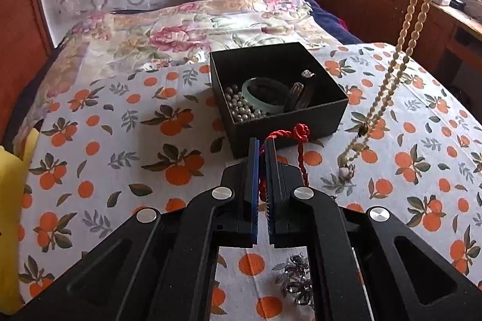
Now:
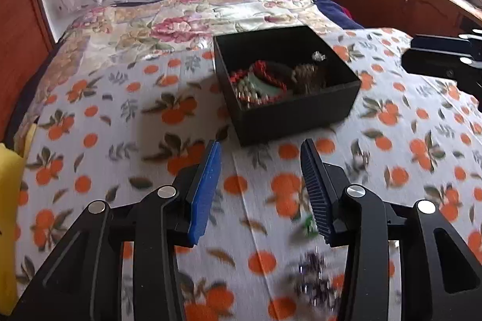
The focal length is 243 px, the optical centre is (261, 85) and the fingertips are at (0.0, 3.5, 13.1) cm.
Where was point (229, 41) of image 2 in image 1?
[225, 58]
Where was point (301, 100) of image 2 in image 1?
[291, 114]
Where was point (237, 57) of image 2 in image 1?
[231, 74]
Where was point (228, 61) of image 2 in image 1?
[223, 78]
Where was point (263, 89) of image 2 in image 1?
[255, 104]
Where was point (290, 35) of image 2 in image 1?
[283, 53]
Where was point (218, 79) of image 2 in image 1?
[214, 93]
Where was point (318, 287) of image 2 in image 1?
[303, 288]
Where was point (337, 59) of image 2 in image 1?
[326, 76]
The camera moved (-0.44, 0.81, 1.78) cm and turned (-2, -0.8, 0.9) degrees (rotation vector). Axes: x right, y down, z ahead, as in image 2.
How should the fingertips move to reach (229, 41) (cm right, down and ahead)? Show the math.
In image 1: (225, 58)
Lens distortion: small
Corrected for the turn = (225, 58) rotated by (2, 0.8, -0.9) degrees = (228, 50)
Shift in y = 50 − 41 = 9 px, too small to triangulate
Estimated depth ≈ 29.0 cm
Right of the camera ≈ -3.9 cm
Down from the camera ≈ -5.4 cm
Offset = (right, down, depth) − fingertips = (-3.9, -5.4, 29.0) − (0.0, 3.5, 13.1) = (-3.9, -8.9, 15.9) cm
If I closed now, would that point be between the fingertips? no
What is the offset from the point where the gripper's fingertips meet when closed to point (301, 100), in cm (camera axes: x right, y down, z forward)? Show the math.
In image 1: (291, 114)
Lens distortion: small
Corrected for the turn = (291, 114) rotated by (2, 0.8, -0.9) degrees = (295, 105)
Shift in x = 295 − 301 = -6 px, too small to triangulate
Estimated depth ≈ 21.1 cm
Right of the camera = (x − centre x) × depth ÷ focal length = (301 − 261) × 21.1 ÷ 243 = 3.5 cm
Down from the camera = (y − centre y) × depth ÷ focal length = (100 − 85) × 21.1 ÷ 243 = 1.3 cm
Offset = (right, down, depth) − fingertips = (3.5, 1.3, 21.1) − (0.0, 3.5, 13.1) = (3.5, -2.2, 8.0) cm
If I closed now, would that point be between the fingertips? no
